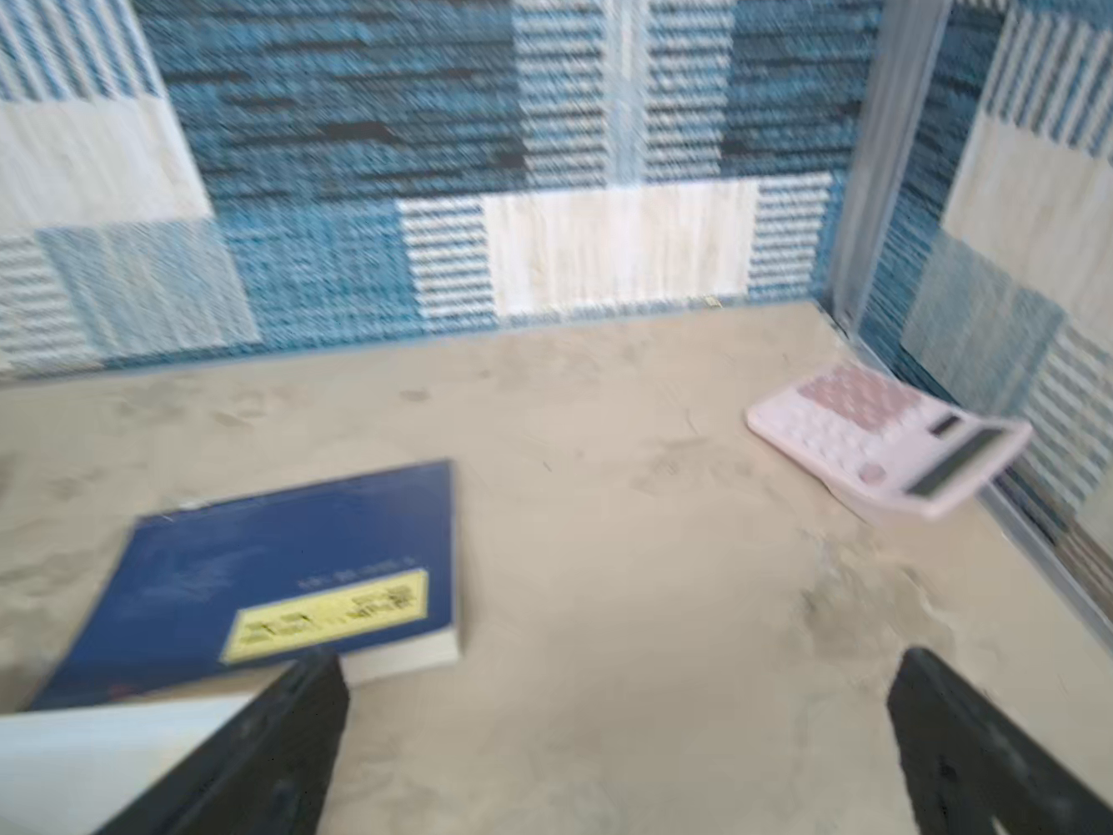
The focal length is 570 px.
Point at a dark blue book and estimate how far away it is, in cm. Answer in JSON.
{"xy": [247, 580], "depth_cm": 30.5}
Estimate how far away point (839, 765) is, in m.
0.25
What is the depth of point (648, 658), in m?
0.29
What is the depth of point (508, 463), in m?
0.39
